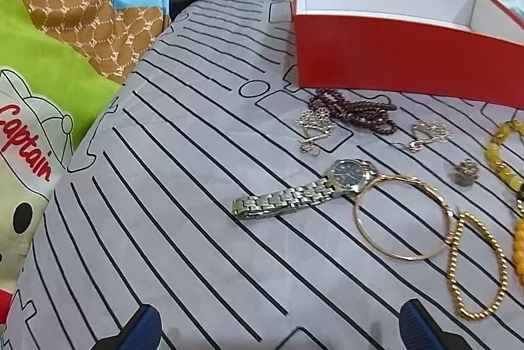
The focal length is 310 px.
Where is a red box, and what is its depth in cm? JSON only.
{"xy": [367, 26], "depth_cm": 17.9}
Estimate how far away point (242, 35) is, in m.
0.296
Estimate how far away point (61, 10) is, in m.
0.256
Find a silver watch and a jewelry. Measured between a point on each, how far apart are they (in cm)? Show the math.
Silver watch: at (348, 176), depth ≈ 18.2 cm
Jewelry: at (465, 216), depth ≈ 16.5 cm
Gap in the image plane ≈ 7.7 cm
Depth gap = 18.2 - 16.5 = 1.7 cm
Straight-line distance = sqrt(gap in the image plane^2 + depth gap^2) = sqrt(7.7^2 + 1.7^2) = 7.9 cm
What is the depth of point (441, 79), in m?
0.205
